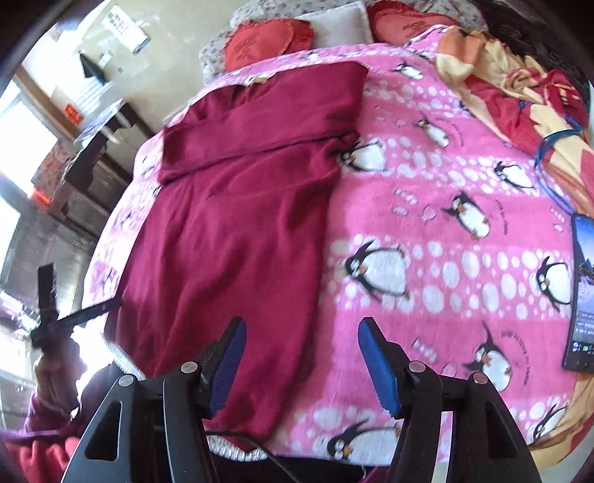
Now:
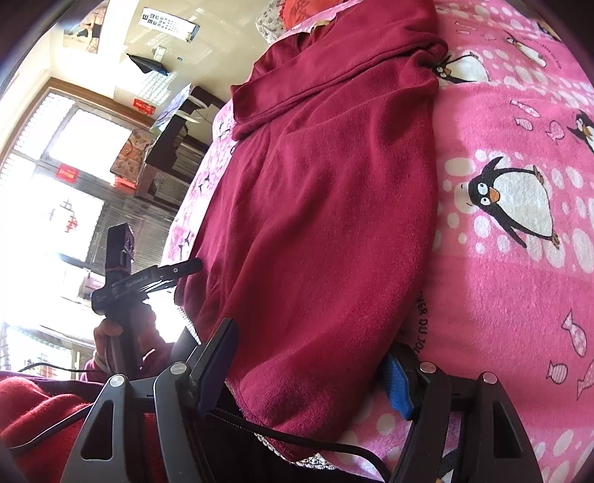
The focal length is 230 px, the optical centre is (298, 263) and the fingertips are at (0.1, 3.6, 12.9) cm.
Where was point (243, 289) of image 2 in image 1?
[179, 333]
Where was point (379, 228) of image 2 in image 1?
[281, 293]
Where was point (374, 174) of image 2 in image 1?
[279, 250]
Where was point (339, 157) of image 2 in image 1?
[253, 231]
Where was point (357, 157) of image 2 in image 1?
[267, 234]
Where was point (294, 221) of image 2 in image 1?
[217, 282]
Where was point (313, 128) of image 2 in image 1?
[234, 199]
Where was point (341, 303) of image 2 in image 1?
[257, 345]
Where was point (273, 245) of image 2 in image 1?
[200, 299]
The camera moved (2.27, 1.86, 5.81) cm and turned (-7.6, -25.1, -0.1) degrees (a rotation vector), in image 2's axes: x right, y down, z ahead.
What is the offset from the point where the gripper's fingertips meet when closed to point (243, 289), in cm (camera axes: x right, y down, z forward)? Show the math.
Match in image 1: (179, 333)
Lens distortion: too large to triangulate
Depth by eye ≈ 18.1 cm
Right of the camera ≈ -4.5 cm
Down from the camera ≈ 2.1 cm
From the fingertips = (right, down, depth) - fingertips = (-4.5, 2.1, 18.1) - (0.1, 3.6, 12.9) = (-4.6, -1.5, 5.2) cm
Between the fingers? no
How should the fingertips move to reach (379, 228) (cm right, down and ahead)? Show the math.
Match in image 1: (281, 293)
Lens distortion: small
Corrected for the turn = (281, 293) rotated by (7.6, 25.1, 0.1) degrees = (386, 263)
Shift in y = 263 - 228 = 35 px
Pixels from centre = 263 - 263 = 0 px
Depth = (focal length · move down - pixels from centre · move ahead) / shift = (230 · 1.86 - 0 · 5.81) / 35 = (427.8 - 0) / 35 = 427.8 / 35 = 12.2 cm
Right of the camera ≈ 4.5 cm
Down from the camera ≈ -2.0 cm
From the fingertips = (right, down, depth) - fingertips = (4.5, -2.0, 12.2) - (0.1, 3.6, 12.9) = (4.4, -5.6, -0.7) cm
Between the fingers? no
